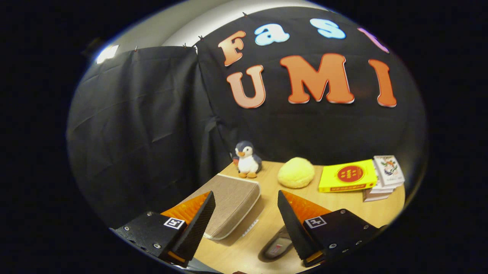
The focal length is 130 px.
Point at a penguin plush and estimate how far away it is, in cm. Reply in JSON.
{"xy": [247, 160], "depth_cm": 68.1}
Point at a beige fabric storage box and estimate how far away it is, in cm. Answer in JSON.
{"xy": [230, 199], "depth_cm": 33.9}
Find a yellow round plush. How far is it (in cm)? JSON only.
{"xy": [296, 173], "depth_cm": 50.2}
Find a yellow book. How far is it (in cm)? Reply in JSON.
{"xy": [347, 176], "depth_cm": 40.8}
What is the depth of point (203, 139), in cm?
105.6
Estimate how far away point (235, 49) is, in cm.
65.2
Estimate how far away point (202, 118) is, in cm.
103.2
